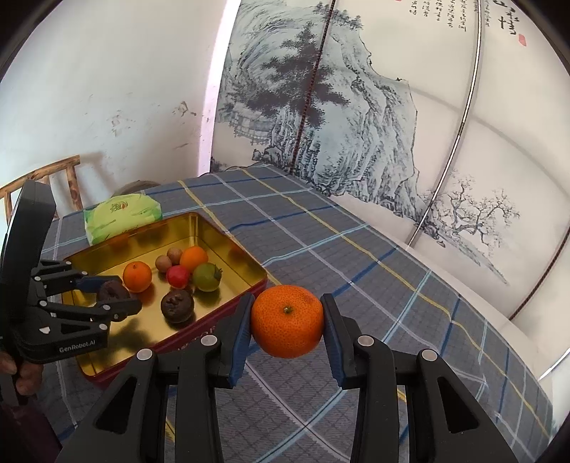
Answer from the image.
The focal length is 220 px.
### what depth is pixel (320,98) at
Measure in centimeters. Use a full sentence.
Measured from the camera, pixel (320,98) is 61.2 cm away.

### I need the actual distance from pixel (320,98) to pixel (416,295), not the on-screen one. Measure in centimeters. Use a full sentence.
A string stretched from pixel (320,98) to pixel (416,295) would measure 64.8 cm.

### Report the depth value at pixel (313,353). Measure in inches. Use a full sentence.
From the lens, pixel (313,353) is about 9.2 in away.

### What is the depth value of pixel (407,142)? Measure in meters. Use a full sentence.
The distance between the lens and pixel (407,142) is 0.528 m.

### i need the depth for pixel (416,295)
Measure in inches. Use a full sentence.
Looking through the camera, pixel (416,295) is about 14.1 in away.

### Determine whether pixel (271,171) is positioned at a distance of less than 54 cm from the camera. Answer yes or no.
no

